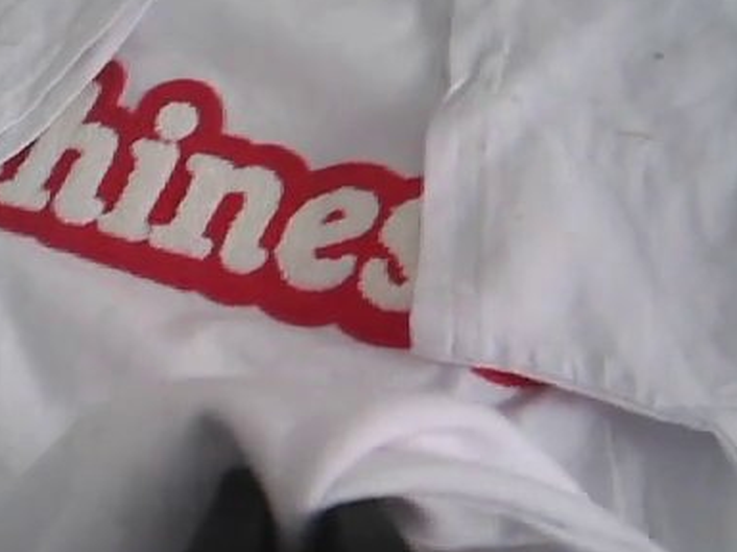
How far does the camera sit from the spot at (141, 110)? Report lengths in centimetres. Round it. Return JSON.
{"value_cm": 39}
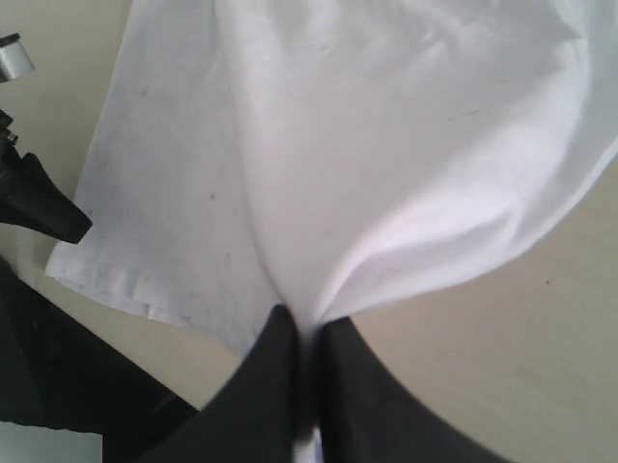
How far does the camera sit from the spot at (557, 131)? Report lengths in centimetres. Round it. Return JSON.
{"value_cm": 28}
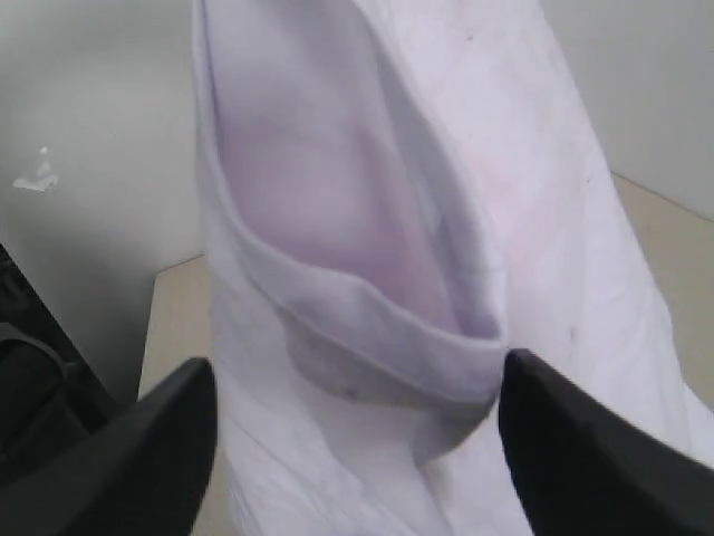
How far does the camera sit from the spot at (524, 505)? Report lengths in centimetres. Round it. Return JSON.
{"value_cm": 8}
